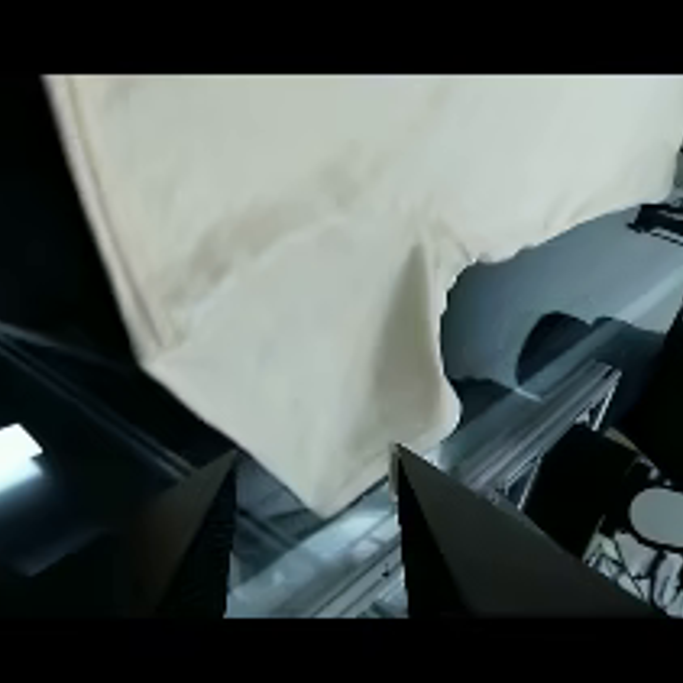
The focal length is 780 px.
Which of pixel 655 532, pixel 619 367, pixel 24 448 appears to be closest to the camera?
pixel 24 448

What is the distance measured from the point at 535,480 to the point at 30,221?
0.654m

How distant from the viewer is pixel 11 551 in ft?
0.850

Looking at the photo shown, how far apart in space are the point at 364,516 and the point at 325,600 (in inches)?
2.55

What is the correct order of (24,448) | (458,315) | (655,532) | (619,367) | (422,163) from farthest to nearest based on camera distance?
(619,367) > (655,532) > (458,315) > (422,163) > (24,448)

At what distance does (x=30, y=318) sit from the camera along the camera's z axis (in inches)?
9.11

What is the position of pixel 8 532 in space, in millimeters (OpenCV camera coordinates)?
(-112, 64, 255)

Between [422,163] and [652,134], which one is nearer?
[422,163]

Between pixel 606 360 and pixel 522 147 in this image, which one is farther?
pixel 606 360

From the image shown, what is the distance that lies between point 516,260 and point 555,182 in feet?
0.191

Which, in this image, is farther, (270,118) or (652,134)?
(652,134)

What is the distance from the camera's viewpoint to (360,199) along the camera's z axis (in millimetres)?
330

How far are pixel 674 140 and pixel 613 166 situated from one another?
0.139 meters

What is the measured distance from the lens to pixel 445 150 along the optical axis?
368mm

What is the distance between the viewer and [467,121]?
37.4cm

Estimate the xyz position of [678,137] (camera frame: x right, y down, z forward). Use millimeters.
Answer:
(290, -176, 687)

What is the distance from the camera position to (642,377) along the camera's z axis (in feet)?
3.850

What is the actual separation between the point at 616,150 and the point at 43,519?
47.1 centimetres

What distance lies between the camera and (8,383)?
0.768ft

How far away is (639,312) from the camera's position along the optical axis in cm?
94.4

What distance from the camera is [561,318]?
691mm

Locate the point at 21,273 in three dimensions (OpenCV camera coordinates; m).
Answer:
(-0.093, -0.020, 0.222)

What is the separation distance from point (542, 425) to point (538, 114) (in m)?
0.405
